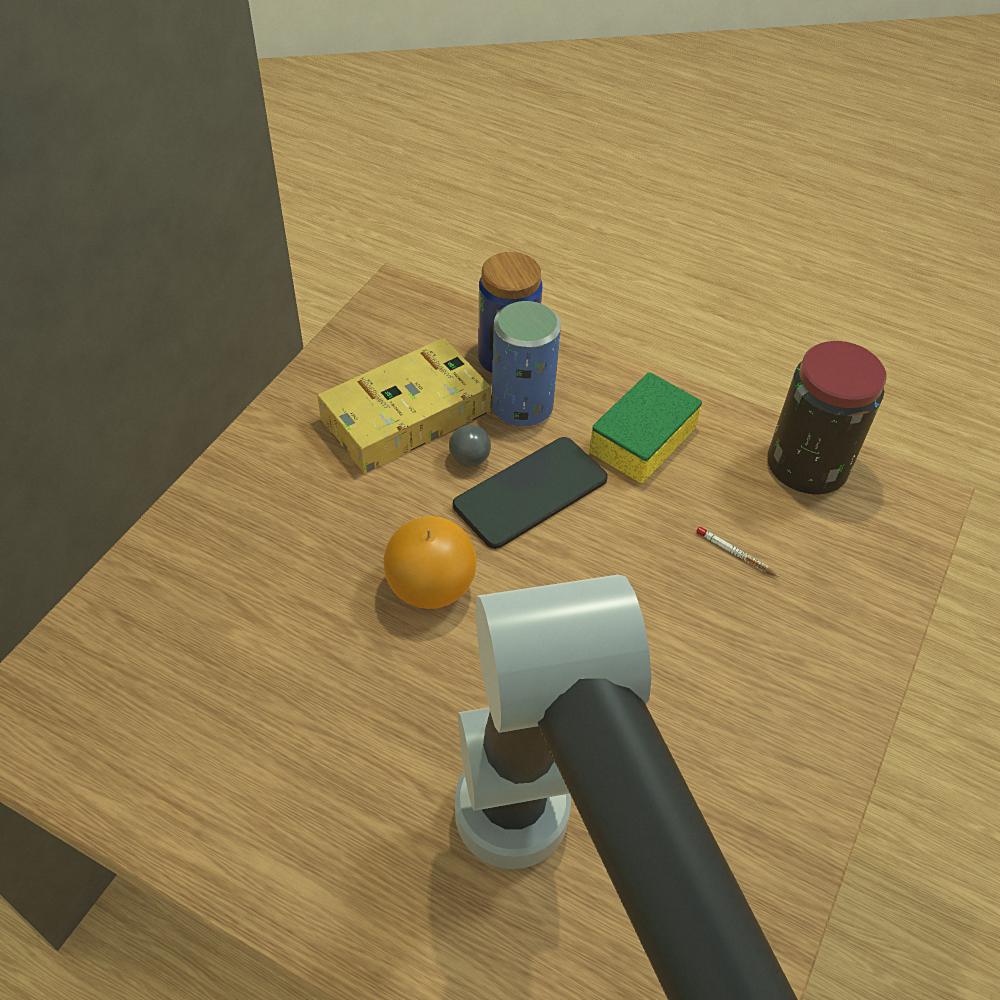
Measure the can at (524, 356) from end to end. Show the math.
Real size ~ 13.1 cm
Opposite edges: (520, 426), (529, 301)
Apparent size = sqrt((529 - 520)**2 + (426 - 301)**2) = 125 px
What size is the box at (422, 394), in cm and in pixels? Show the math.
Real size ~ 16.2 cm
Opposite edges: (335, 437), (474, 369)
Apparent size = sqrt((474 - 335)**2 + (437 - 369)**2) = 155 px
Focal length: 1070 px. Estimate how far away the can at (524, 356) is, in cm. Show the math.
Depth = focal length * real size / apparent size = 1070 * 13.1 / 125 = 112.1 cm
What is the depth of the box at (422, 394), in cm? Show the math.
Depth = focal length * real size / apparent size = 1070 * 16.2 / 155 = 111.8 cm
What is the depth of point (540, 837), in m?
0.81
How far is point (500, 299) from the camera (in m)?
1.09
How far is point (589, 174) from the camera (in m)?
2.80
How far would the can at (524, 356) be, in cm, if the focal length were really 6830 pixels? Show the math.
Depth = focal length * real size / apparent size = 6830 * 13.1 / 125 = 715.8 cm
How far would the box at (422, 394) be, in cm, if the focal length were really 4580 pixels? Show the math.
Depth = focal length * real size / apparent size = 4580 * 16.2 / 155 = 478.7 cm
